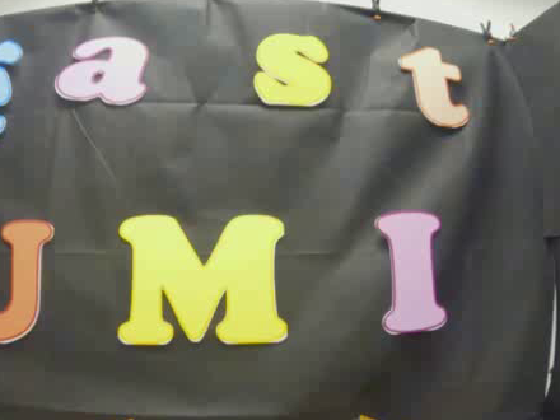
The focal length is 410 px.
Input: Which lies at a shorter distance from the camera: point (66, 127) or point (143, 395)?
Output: Point (143, 395), it seems.
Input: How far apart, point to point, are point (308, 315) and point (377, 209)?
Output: Estimated: 304 mm.
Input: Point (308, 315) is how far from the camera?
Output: 814 mm from the camera.
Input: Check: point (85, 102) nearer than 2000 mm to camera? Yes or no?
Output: Yes.
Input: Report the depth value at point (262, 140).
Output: 916 mm from the camera.
